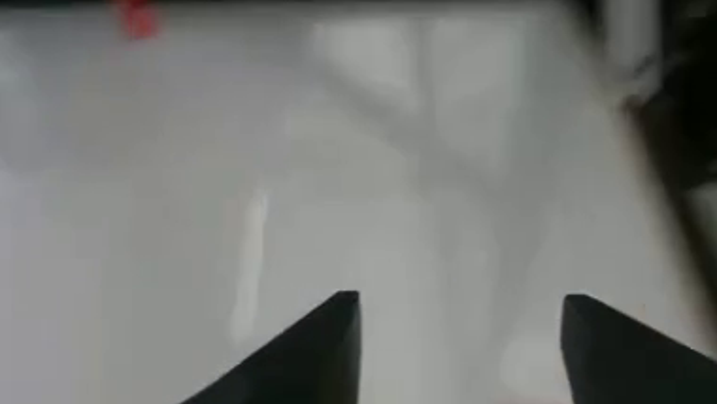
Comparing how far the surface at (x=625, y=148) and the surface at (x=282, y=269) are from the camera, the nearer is the surface at (x=282, y=269).
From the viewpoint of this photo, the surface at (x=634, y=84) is 0.33 m away.
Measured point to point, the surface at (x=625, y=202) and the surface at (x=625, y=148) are 0.04 m apart.
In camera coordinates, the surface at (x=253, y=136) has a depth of 0.31 m.
